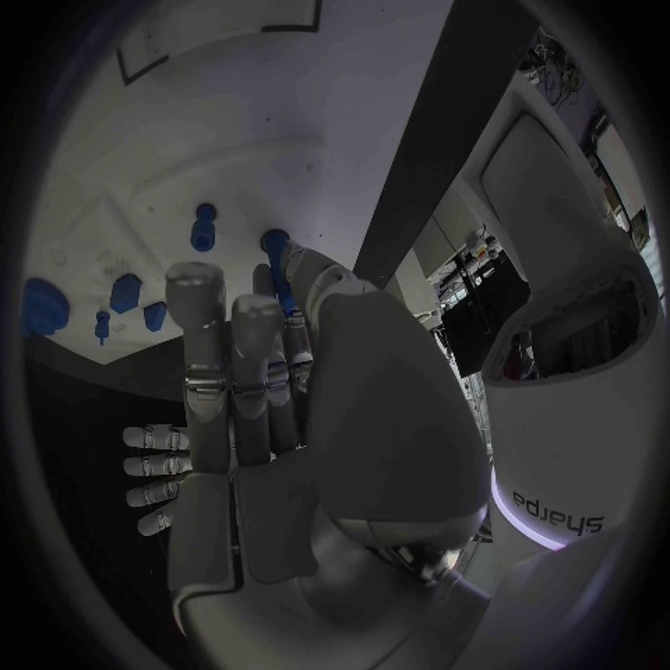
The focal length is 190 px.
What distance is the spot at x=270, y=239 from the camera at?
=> 4.6 in.
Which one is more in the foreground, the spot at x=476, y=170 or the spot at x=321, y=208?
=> The spot at x=321, y=208.
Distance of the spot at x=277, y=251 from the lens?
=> 4.5 in.
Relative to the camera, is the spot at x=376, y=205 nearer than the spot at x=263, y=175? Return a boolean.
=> False
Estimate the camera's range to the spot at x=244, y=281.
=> 6.1 in.
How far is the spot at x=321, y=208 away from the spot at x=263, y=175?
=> 1.9 in.
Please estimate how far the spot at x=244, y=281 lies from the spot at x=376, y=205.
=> 4.9 in.
